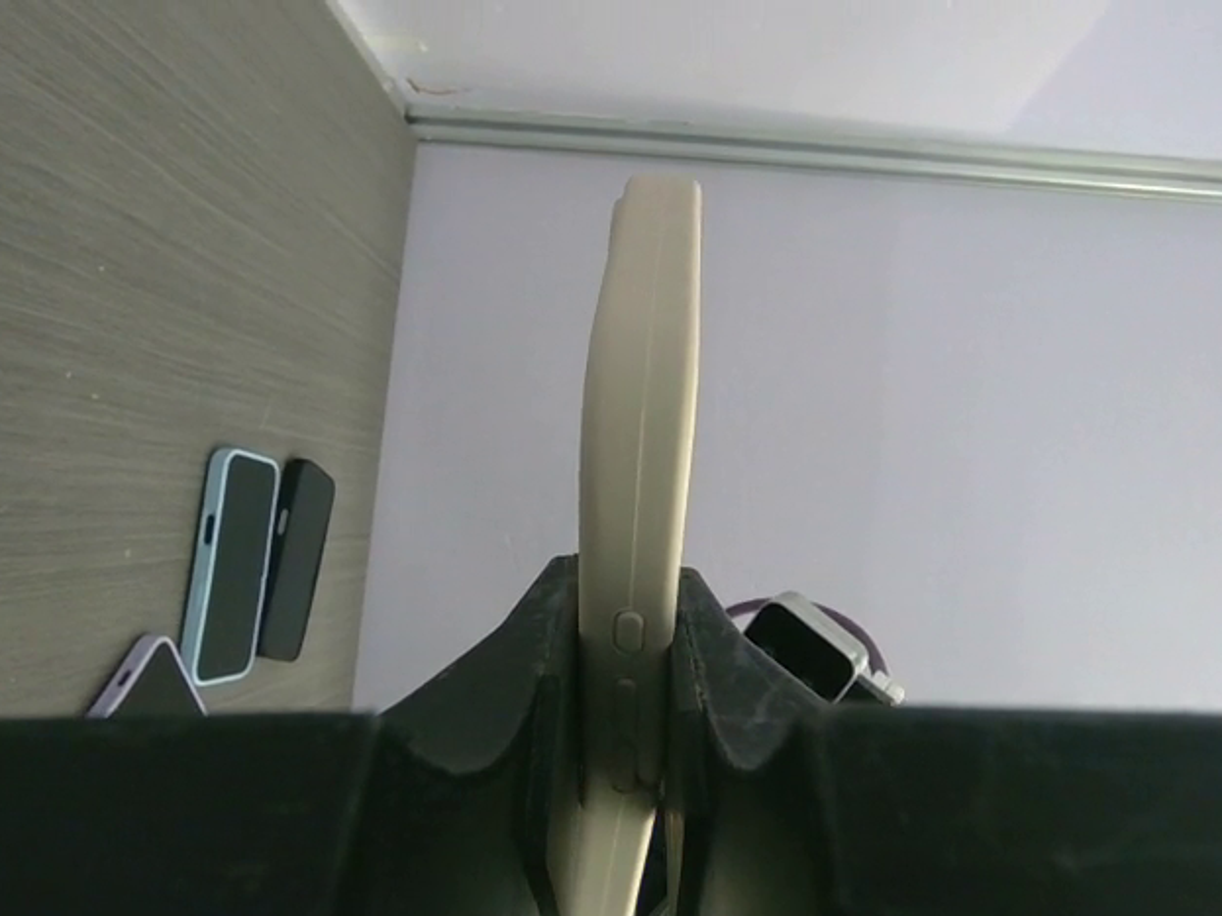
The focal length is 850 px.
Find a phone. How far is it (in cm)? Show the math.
Location: (244, 475)
Opposite edges: (213, 683), (247, 452)
Apparent size = sqrt((247 - 213)**2 + (683 - 452)**2) = 233 px
Actual size ~ 15.2 cm
Depth = focal length * actual size / apparent size = 850 * 15.2 / 233 = 55.5 cm
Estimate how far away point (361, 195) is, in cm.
73.7
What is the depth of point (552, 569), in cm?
13.1
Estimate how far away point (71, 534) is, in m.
0.419
